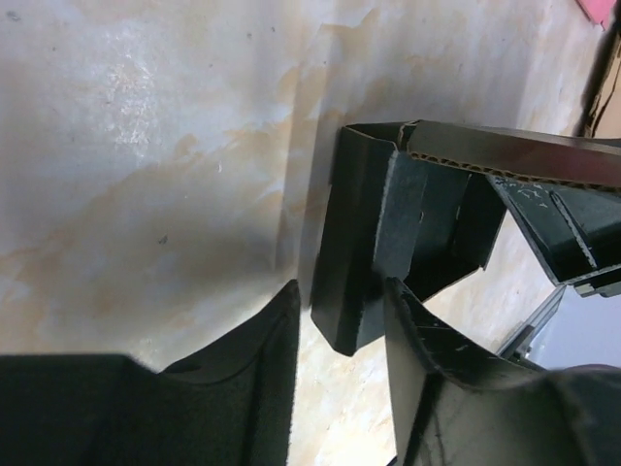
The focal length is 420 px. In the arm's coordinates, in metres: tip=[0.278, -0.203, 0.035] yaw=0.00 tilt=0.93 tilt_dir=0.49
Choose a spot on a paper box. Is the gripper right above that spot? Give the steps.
Paper box: at (345, 254)
Where the gripper would land: (301, 266)
Error right in the image: about 0.008 m
Error up in the image: about 0.007 m
Image right, in the arm's axes = (cos(yaw), sin(yaw)) = (cos(0.00), sin(0.00)) = (1.000, 0.000)
Image up, in the arm's axes = (-sin(yaw), cos(yaw)) = (0.000, 1.000)
Move = error right * image right + error up * image up = 0.008 * (1.000, 0.000) + 0.007 * (0.000, 1.000) = (0.008, 0.007) m
Goal = tip + move = (0.278, -0.203) + (0.008, 0.007) = (0.286, -0.196) m
Length of the move = sqrt(0.008^2 + 0.007^2) = 0.011 m
Lined up (within 0.02 m)? 0.011 < 0.02, so yes
